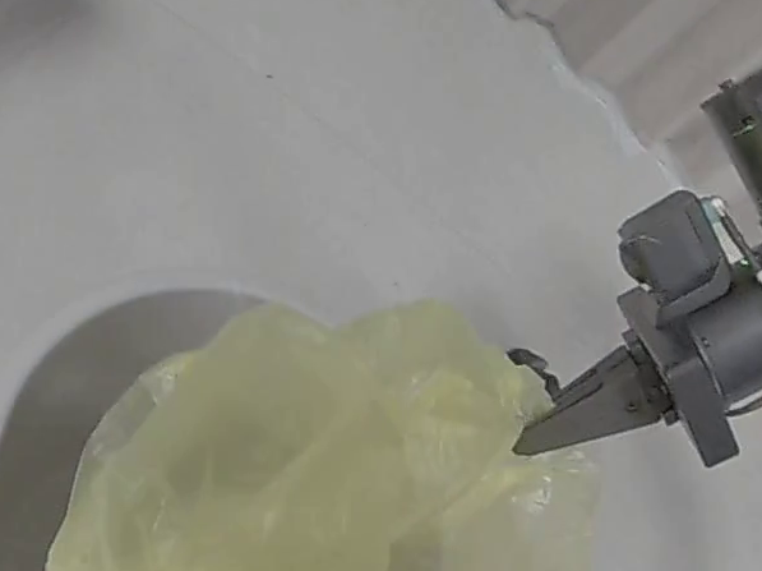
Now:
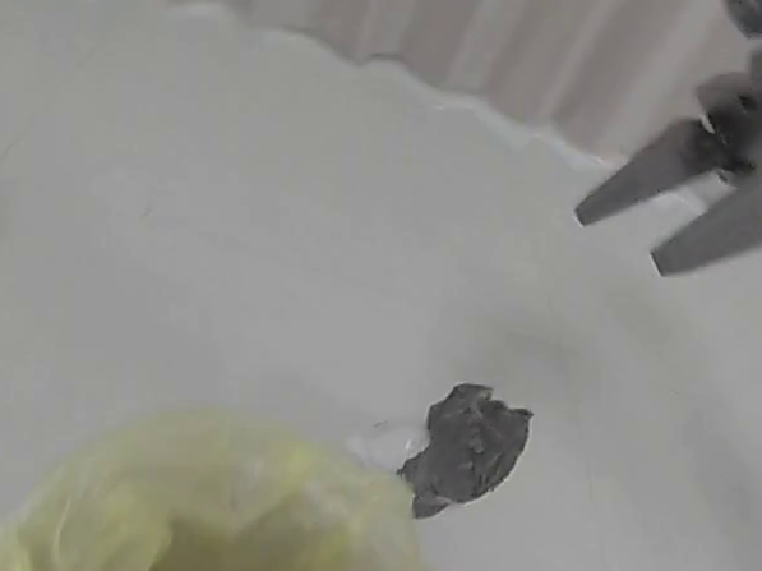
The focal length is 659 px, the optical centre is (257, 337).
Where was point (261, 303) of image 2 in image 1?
[349, 201]
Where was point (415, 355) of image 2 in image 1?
[479, 305]
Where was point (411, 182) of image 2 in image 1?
[523, 145]
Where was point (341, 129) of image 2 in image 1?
[473, 70]
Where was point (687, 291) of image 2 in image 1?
hidden
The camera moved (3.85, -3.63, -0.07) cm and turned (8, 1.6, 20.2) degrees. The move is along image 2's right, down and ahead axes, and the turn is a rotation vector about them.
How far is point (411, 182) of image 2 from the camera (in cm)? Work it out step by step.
Match in image 1: (523, 145)
Lens distortion: too large to triangulate
Depth ≈ 102.8 cm
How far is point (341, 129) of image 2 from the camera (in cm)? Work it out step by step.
Match in image 1: (473, 70)
Lens distortion: too large to triangulate
Depth ≈ 108.4 cm
